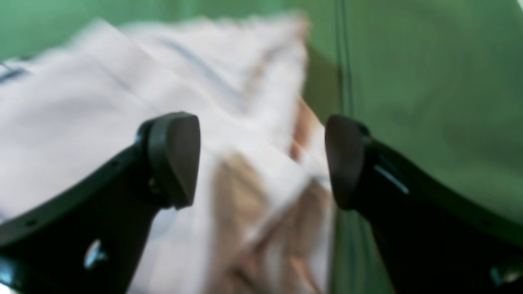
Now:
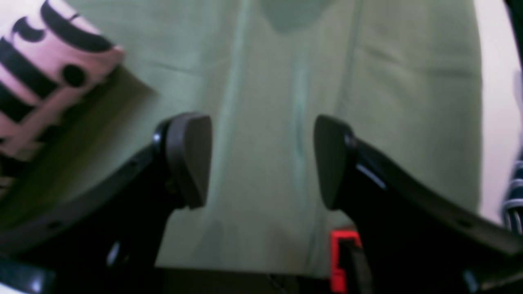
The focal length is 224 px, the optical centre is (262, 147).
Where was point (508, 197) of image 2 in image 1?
out of view
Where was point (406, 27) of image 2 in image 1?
out of view
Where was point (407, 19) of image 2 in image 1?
out of view
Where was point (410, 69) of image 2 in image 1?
out of view
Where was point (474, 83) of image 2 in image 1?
out of view
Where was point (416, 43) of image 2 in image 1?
out of view
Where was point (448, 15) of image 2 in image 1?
out of view
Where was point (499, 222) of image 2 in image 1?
out of view
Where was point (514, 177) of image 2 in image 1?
out of view
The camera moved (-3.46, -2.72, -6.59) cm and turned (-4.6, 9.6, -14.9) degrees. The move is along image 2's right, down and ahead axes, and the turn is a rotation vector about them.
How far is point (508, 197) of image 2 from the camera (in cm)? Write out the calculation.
Match in image 1: out of view, so can't triangulate
Depth by eye ≈ 27.2 cm
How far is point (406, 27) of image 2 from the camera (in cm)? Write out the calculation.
Match in image 1: out of view, so can't triangulate
Depth by eye ≈ 27.1 cm
